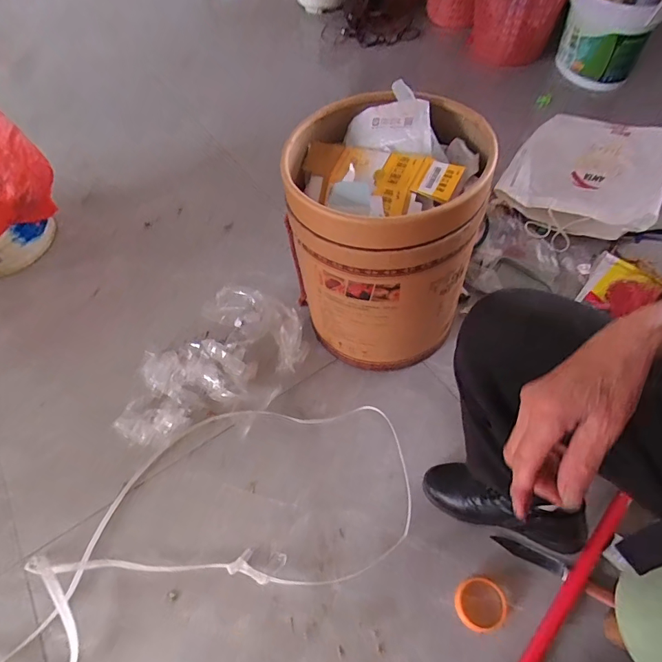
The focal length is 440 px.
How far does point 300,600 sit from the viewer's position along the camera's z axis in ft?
2.247

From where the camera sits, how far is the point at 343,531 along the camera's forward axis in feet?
2.462

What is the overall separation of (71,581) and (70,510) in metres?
0.129

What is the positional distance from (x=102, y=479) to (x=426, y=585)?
2.001ft

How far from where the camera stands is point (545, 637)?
649 millimetres

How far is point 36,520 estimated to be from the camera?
798mm

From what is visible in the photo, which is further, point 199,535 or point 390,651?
point 199,535

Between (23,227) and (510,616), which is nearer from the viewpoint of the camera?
(510,616)

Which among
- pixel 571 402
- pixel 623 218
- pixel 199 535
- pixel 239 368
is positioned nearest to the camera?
pixel 571 402

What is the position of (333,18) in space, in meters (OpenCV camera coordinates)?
(0.010, -1.234, 1.725)

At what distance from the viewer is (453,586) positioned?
0.695 meters

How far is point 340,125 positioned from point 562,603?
0.833 m

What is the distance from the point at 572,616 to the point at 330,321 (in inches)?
23.49

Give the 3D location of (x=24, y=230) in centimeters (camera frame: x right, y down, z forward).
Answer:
(-78.2, -25.5, 111.5)

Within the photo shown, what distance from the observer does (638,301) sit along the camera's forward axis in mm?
831

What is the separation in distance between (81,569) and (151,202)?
2.902ft

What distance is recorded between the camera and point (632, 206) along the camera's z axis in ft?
3.314

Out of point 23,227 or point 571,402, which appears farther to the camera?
point 23,227

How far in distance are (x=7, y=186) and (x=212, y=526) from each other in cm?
89.4

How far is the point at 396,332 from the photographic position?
30.50 inches

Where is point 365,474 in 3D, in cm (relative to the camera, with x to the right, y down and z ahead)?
(6.2, 26.2, 79.7)

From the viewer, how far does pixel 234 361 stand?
0.843 m

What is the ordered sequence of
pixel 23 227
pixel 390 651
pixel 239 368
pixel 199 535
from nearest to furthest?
pixel 390 651 < pixel 199 535 < pixel 239 368 < pixel 23 227
